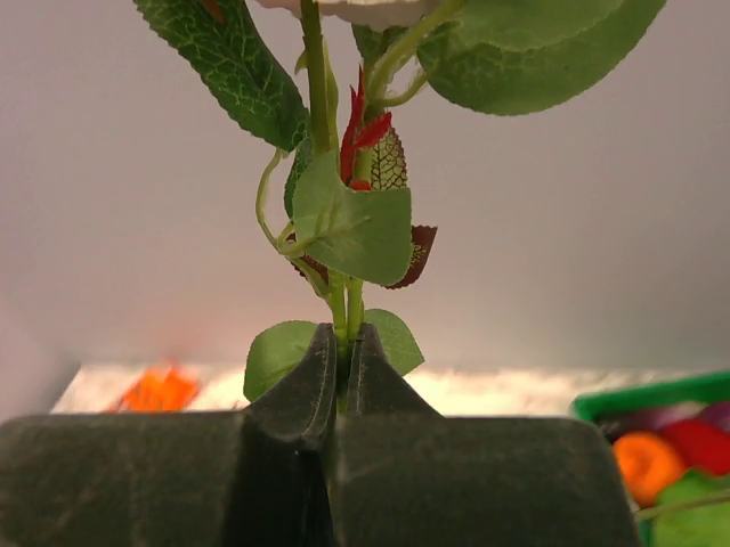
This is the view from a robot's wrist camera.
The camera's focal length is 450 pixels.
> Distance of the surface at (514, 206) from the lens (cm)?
50.0
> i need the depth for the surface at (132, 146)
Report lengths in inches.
19.9
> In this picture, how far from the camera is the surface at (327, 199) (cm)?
10.4
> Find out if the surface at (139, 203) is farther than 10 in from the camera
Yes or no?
Yes.
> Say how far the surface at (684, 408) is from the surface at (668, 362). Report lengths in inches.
4.1
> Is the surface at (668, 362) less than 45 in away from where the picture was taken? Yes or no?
Yes.
